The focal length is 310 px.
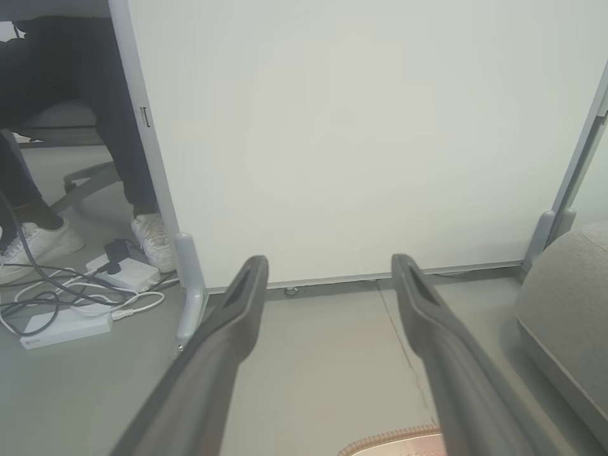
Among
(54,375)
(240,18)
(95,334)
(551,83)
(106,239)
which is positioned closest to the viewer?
(240,18)

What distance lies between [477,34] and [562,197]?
0.517 m

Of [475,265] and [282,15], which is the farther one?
[475,265]

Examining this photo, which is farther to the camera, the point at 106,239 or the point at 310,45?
the point at 106,239

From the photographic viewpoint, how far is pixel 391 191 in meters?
0.721

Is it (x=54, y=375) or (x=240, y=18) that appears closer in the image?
(x=240, y=18)

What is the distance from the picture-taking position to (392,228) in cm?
77.2

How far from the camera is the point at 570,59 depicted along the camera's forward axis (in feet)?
1.986

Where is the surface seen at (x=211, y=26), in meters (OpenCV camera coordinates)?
(-0.153, -0.338, 0.541)

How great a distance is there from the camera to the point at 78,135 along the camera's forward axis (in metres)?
0.995

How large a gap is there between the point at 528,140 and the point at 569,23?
0.243 m

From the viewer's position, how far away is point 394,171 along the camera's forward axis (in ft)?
2.282

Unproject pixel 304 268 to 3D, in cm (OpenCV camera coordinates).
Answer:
(0.2, 10.5, 80.7)

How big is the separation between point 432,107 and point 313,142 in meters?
0.259

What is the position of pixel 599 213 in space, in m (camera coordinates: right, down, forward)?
(0.872, -0.045, 0.812)

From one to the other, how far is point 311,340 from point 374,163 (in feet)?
1.460

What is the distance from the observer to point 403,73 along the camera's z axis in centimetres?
59.9

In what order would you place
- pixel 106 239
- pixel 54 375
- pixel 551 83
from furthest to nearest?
pixel 106 239, pixel 54 375, pixel 551 83

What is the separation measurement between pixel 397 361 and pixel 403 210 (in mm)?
359

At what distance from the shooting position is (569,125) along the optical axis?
2.224 feet

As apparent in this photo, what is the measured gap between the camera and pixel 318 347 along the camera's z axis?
728 millimetres

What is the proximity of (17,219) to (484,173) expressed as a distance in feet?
4.480

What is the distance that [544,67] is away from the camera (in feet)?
2.001
